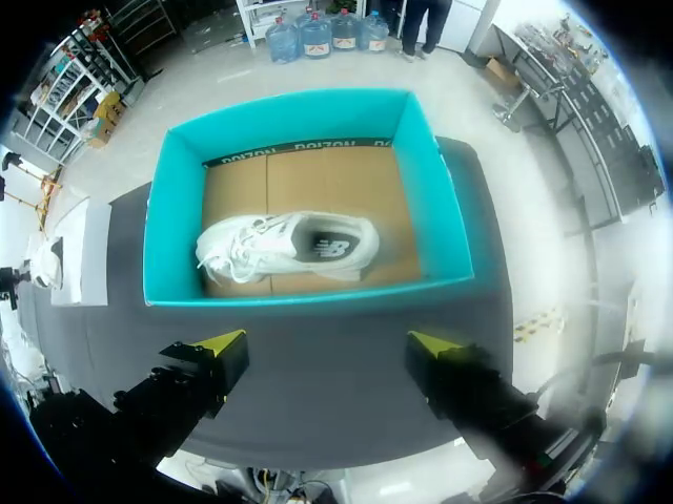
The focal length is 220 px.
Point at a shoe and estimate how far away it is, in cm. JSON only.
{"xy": [244, 249], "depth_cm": 27.9}
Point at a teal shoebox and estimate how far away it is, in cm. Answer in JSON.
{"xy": [311, 120], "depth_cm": 31.8}
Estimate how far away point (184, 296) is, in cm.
29.8
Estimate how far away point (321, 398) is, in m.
0.33
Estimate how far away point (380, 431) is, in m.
0.32
